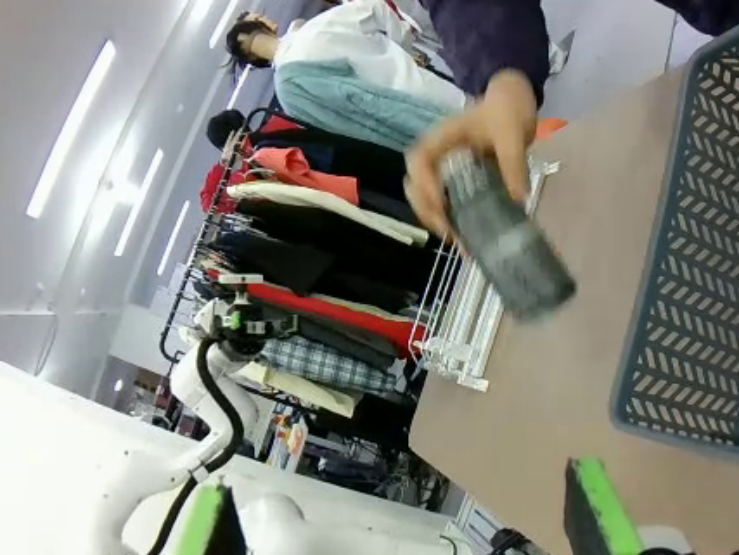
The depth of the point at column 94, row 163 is 3.74 m.
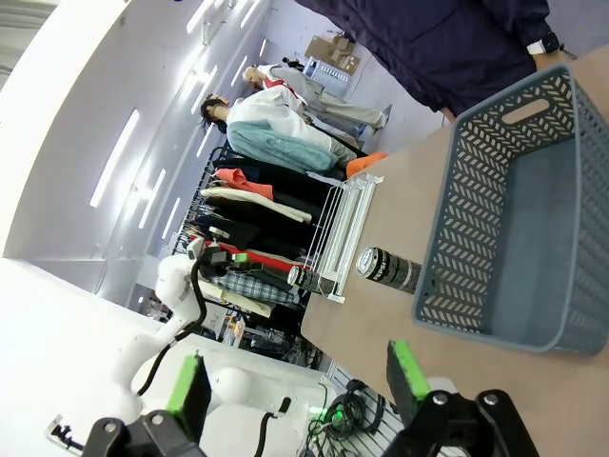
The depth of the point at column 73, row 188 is 2.62 m.
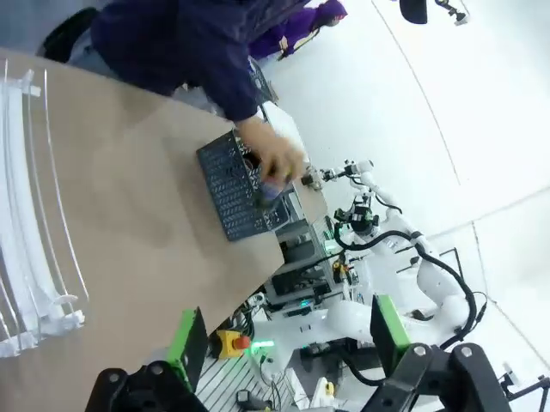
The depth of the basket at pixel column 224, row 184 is 0.83 m.
